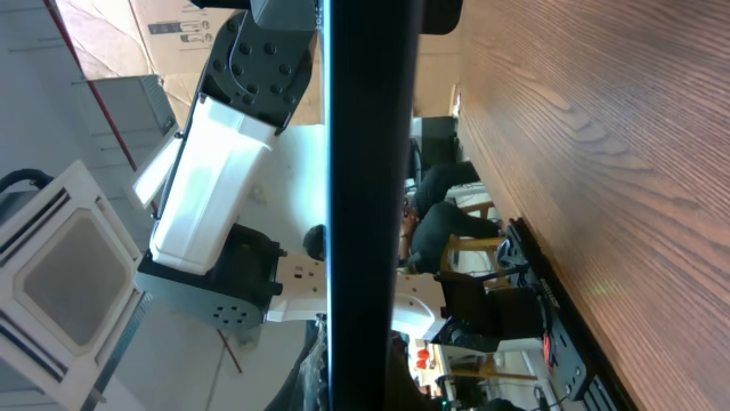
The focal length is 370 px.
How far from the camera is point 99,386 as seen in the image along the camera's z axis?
2.397 meters

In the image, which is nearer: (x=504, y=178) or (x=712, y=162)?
(x=712, y=162)

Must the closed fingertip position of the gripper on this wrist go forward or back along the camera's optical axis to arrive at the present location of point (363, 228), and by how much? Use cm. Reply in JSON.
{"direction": "back", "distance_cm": 4.0}

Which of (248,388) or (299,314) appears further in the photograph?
(248,388)

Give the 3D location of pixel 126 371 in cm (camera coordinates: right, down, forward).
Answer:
(-203.5, 144.4, 316.4)

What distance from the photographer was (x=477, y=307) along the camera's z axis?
43.5cm

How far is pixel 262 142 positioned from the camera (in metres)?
0.256

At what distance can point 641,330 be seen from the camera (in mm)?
320

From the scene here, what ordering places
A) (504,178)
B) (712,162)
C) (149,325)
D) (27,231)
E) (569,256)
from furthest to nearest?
(149,325)
(27,231)
(504,178)
(569,256)
(712,162)

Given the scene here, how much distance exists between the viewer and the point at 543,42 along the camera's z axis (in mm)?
450

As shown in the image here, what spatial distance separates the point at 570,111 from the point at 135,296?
291.3 centimetres

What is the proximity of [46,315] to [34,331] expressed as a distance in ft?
0.299

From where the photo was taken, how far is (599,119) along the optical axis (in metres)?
0.357

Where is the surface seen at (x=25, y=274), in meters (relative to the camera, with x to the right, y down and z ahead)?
(-1.621, 0.340, 1.769)

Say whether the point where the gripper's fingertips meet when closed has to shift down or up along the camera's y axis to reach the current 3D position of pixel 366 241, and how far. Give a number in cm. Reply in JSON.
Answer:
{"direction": "up", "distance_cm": 2.9}

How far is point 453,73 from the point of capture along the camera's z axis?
0.833m

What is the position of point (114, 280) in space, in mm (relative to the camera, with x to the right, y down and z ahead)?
(-1596, 491, 2370)

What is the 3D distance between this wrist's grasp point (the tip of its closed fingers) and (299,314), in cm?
31.3

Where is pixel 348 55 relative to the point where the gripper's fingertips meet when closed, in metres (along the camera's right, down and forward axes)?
(-0.001, -0.052, -0.051)

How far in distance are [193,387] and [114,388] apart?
1.014 m

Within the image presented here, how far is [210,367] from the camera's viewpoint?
4220 mm

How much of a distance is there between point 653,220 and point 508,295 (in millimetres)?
197

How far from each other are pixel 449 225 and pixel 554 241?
1.323m

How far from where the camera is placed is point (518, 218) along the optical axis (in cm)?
56.1

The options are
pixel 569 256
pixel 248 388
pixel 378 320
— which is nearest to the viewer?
pixel 378 320

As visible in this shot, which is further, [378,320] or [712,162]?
[712,162]

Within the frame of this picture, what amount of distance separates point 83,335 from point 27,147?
5.230 ft
